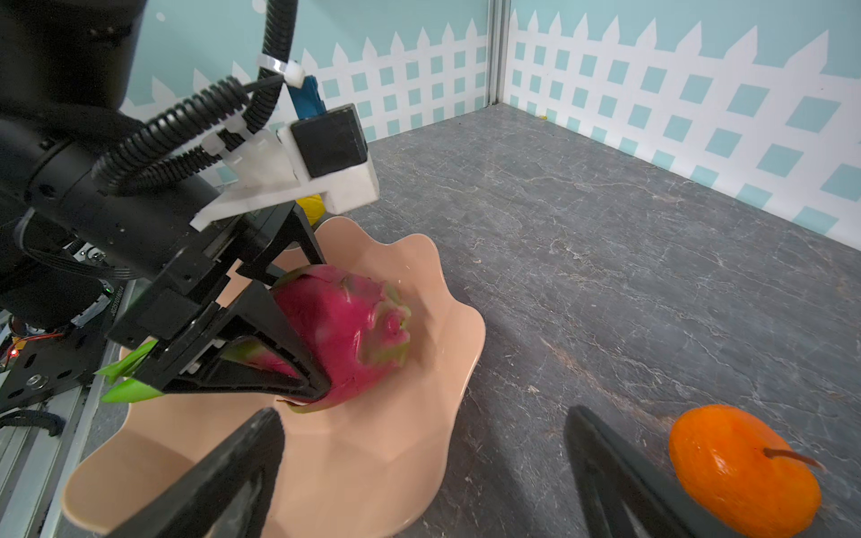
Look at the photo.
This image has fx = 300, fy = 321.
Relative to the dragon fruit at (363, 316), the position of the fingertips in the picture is lower.
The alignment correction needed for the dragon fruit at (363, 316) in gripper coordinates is 3.7 cm to the left and 3.5 cm down.
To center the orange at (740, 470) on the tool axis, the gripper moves 17.0 cm to the right and 8.0 cm down.
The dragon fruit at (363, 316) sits 11.2 cm from the gripper's fingertips.
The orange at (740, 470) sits 19.1 cm from the gripper's fingertips.
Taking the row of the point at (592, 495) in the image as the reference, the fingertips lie above it.
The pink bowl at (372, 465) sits 12.4 cm from the gripper's fingertips.
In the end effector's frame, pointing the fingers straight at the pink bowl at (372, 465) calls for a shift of 3.0 cm to the left and 10.8 cm down.
